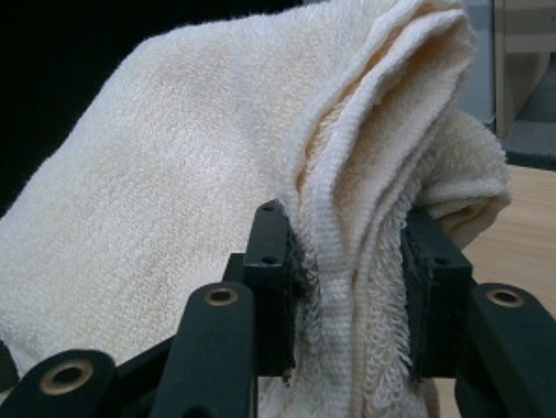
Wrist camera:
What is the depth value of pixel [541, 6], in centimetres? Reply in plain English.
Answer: Roughly 110.9 cm from the viewpoint.
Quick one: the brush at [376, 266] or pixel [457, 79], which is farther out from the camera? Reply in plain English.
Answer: I don't see a brush.
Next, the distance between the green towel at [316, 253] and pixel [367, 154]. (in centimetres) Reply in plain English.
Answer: There isn't a green towel in this view.
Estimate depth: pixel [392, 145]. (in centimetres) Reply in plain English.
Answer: About 8.0 cm from the camera.
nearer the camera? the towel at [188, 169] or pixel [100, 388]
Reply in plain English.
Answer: Pixel [100, 388] is closer to the camera.
